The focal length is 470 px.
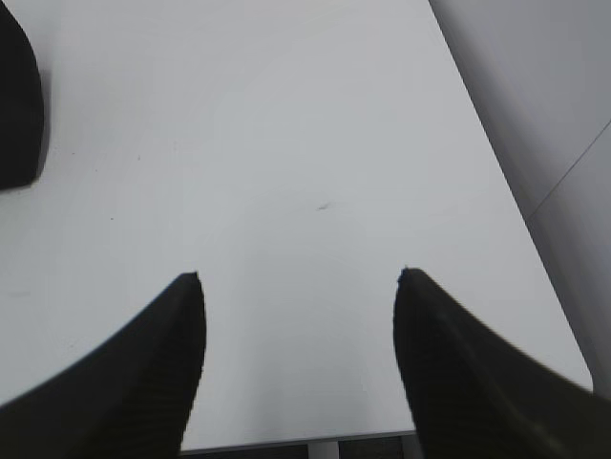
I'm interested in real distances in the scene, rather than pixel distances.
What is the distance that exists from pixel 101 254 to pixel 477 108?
17.00 inches

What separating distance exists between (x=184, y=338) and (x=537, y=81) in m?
0.45

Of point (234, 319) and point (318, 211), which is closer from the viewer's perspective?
point (234, 319)

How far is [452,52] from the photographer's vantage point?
59.4 cm

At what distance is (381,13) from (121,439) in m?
0.57

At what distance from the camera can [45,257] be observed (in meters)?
0.36

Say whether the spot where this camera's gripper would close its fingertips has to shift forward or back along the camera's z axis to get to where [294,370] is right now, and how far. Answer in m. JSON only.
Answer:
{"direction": "forward", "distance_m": 0.207}

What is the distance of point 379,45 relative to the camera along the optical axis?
527mm

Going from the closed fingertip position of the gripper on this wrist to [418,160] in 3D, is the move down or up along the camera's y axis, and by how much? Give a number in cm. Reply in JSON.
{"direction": "up", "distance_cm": 7.4}

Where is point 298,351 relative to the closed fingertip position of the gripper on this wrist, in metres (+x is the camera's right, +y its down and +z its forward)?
(-0.005, 0.074, 0.214)

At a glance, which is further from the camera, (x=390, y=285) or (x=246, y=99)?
(x=246, y=99)

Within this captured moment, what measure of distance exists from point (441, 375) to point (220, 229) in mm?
312

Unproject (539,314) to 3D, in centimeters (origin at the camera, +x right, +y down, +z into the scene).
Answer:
(17.7, 7.8, 36.1)

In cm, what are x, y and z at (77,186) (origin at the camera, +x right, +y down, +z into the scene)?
(-19.5, -2.1, 40.1)

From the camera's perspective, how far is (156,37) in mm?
510

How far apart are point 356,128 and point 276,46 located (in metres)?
0.14

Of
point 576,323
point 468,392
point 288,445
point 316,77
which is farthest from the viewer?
point 316,77

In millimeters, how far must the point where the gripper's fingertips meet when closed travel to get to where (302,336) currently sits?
230

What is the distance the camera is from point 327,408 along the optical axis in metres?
0.32

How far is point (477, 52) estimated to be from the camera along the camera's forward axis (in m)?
0.54

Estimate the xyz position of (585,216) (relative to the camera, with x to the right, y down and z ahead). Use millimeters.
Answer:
(236, 4, 400)

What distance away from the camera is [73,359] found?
12.77 inches

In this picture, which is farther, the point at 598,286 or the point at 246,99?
the point at 246,99

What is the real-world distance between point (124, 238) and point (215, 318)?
0.336ft

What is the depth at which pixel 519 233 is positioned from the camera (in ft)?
1.31

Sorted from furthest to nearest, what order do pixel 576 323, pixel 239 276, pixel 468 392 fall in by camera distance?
pixel 576 323 > pixel 239 276 > pixel 468 392

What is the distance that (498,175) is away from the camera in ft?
1.42
